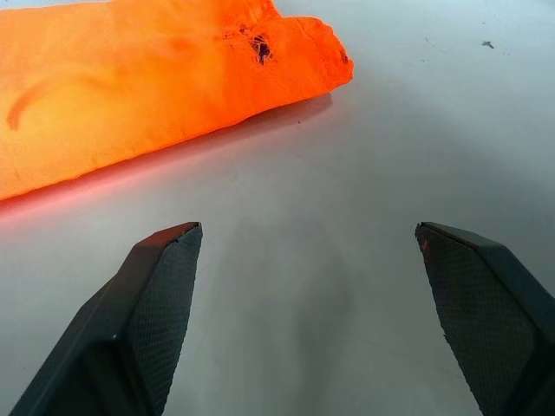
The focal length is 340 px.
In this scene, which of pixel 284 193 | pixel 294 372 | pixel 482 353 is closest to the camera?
pixel 482 353

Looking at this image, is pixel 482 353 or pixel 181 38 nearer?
pixel 482 353

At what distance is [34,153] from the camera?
13.6 centimetres

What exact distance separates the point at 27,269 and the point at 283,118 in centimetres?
12.7

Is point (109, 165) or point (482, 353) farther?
point (109, 165)

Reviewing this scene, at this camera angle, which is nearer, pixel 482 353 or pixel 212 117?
pixel 482 353

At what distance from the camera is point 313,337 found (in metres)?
0.112

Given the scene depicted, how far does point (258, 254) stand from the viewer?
0.130 meters

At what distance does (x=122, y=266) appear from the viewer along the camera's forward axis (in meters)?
0.070

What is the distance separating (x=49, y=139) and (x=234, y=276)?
0.095 m

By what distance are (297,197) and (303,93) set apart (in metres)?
0.056

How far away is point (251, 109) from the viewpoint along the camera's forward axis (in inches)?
6.39

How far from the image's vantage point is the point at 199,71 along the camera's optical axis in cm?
15.7

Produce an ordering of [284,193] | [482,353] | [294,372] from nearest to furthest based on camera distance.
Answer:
[482,353] → [294,372] → [284,193]

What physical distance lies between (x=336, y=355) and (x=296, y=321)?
0.055ft

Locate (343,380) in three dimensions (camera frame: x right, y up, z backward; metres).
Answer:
(0.020, -0.051, -0.103)

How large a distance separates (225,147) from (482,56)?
0.175 m

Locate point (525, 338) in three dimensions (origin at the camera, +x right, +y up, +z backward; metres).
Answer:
(0.044, -0.023, -0.060)

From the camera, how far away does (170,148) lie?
16.1 centimetres

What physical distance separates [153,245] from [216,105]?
9.9cm

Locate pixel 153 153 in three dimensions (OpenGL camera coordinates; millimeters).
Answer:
(-57, 27, -159)

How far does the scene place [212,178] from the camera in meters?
0.151

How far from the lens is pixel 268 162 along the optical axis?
6.21 inches
